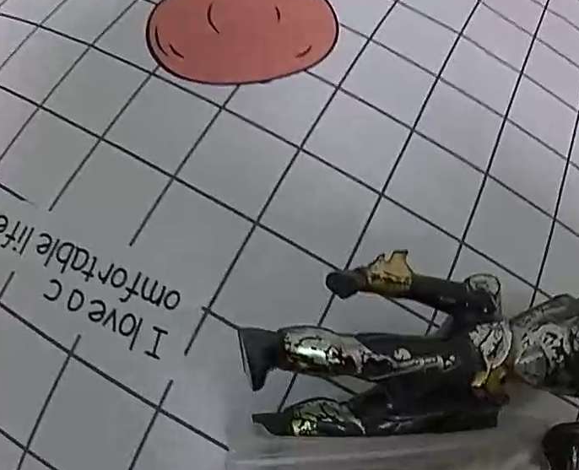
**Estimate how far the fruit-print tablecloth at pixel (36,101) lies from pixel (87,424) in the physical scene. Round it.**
0.11m.

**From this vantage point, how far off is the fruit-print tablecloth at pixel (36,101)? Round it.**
0.16m.

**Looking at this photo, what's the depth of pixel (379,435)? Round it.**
0.11m.

